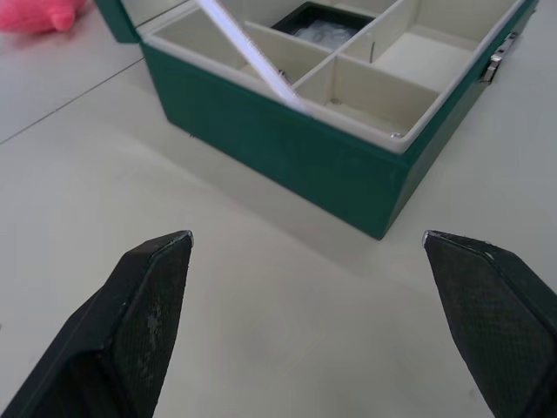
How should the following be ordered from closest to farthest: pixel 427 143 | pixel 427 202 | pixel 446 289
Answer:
pixel 446 289 → pixel 427 143 → pixel 427 202

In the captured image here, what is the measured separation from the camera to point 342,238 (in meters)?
0.179

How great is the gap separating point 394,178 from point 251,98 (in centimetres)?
7.7

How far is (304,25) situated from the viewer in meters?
0.294

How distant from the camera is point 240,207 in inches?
7.78

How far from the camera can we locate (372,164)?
0.466 ft

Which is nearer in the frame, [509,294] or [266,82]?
[509,294]

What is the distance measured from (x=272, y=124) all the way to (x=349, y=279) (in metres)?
0.083

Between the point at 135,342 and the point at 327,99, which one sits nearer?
the point at 135,342

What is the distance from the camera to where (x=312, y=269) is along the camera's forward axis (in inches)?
6.66

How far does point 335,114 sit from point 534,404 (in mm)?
115

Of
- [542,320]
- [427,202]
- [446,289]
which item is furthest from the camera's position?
[427,202]

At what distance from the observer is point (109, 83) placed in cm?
28.7

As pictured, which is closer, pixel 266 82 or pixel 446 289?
pixel 446 289

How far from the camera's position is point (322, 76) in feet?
0.722

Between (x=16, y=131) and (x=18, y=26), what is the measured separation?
14.6 centimetres

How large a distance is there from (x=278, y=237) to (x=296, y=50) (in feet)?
0.447

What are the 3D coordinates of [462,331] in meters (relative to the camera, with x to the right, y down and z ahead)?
(0.044, 0.029, 0.081)

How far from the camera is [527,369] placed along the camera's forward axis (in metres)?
0.060

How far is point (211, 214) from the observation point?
0.196 meters

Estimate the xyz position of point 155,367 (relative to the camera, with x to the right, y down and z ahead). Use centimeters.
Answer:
(-2.6, 3.3, 7.0)

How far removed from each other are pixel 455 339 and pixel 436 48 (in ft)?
0.885

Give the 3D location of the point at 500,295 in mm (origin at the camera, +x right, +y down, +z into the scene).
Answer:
(44, 17, 67)
